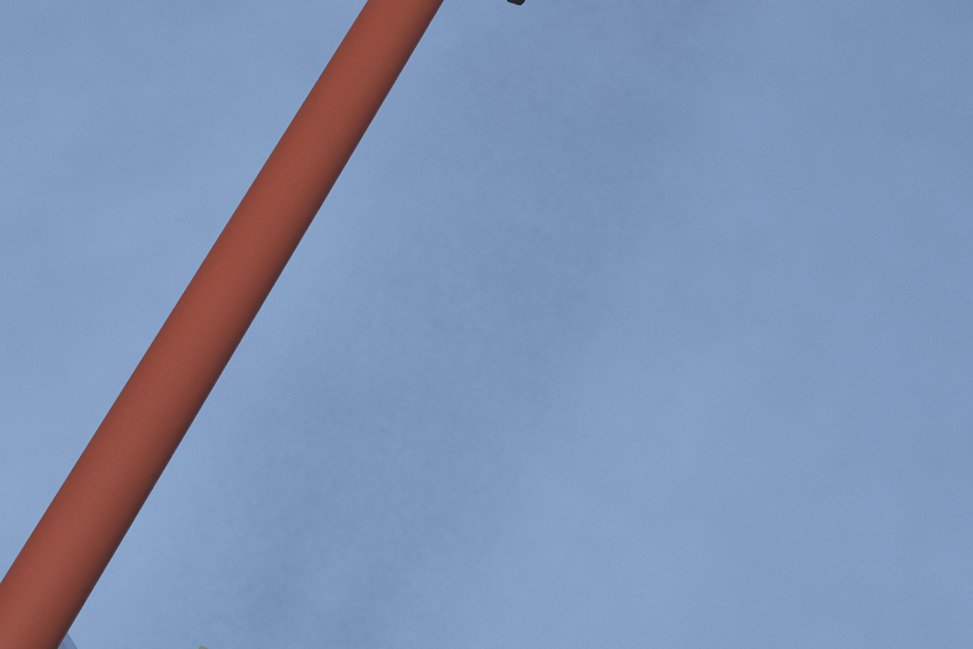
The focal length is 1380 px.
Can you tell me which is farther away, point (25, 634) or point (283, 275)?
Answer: point (283, 275)
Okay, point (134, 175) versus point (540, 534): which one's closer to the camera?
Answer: point (540, 534)
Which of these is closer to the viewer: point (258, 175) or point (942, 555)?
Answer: point (258, 175)
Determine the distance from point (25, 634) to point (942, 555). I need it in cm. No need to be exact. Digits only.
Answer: 29
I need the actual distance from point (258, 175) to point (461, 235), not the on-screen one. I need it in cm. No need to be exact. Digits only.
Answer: 21
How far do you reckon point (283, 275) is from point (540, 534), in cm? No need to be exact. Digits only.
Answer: 13
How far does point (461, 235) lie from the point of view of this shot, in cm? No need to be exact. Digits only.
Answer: 48
